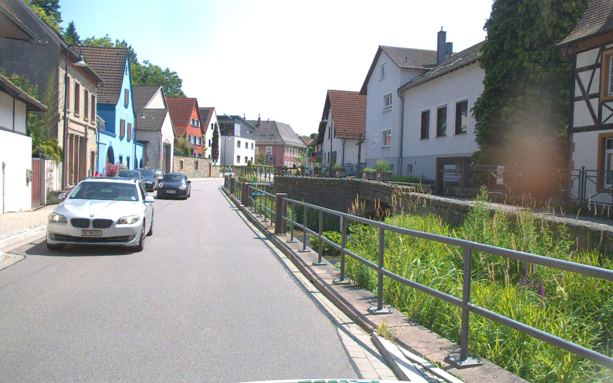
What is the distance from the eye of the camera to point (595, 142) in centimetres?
1770

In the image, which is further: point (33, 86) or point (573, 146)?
point (33, 86)

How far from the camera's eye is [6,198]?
1626 cm

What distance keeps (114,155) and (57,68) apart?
18.9 m

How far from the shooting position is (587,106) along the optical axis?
18.1 meters

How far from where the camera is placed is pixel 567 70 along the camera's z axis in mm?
20620

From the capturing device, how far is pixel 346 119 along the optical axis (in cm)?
5324

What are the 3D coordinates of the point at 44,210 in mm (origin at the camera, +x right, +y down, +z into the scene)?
(-10202, 818, 19717)

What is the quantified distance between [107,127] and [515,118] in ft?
110

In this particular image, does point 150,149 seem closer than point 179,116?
Yes

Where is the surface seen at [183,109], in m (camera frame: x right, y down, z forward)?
(-19.53, -11.43, 78.59)

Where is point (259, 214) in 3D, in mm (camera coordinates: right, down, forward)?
(-2107, 1031, 20908)

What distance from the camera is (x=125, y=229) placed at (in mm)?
10632

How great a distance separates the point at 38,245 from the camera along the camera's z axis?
11239 mm

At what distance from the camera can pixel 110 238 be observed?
10608mm

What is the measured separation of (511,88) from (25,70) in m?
23.8

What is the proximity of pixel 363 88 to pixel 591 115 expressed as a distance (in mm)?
29254

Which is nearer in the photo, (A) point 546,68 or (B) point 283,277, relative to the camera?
(B) point 283,277

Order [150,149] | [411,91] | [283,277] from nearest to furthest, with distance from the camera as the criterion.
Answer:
1. [283,277]
2. [411,91]
3. [150,149]

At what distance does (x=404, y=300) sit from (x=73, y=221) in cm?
714

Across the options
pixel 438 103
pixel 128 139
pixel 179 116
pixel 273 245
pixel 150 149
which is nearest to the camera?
pixel 273 245

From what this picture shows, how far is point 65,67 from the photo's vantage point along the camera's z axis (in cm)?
2586

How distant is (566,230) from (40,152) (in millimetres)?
21941
